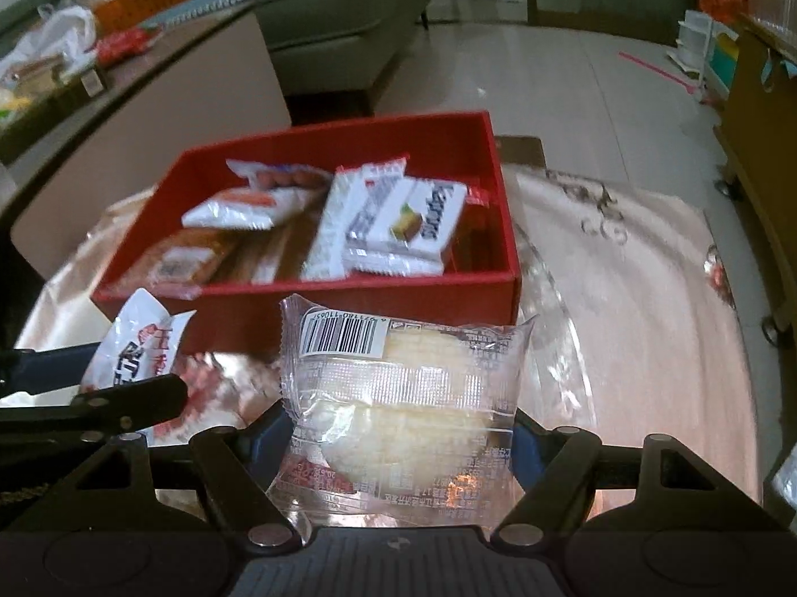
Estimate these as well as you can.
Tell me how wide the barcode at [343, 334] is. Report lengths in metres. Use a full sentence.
The breadth of the barcode at [343, 334] is about 0.013 metres.
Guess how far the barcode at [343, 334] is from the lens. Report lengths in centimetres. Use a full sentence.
The barcode at [343, 334] is at a depth of 12.6 centimetres.
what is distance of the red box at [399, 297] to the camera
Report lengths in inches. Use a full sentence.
Seen from the camera, the red box at [399, 297] lies at a depth of 8.7 inches.
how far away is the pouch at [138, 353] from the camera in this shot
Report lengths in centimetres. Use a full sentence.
The pouch at [138, 353] is at a depth of 16.1 centimetres.
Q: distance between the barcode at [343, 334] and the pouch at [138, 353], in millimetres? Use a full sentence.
From the barcode at [343, 334] to the pouch at [138, 353] it is 105 millimetres.
